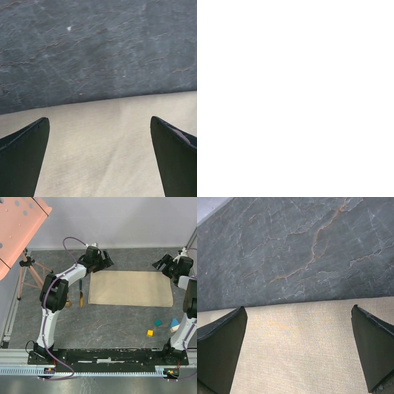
Within 49mm, is the end effector aimed at the napkin near (x=313, y=337)? (Y/N) Answer: N
How far must you still advance to be level with the napkin near (x=313, y=337)? (Unit: millimetres) Answer: I'd say 16mm.
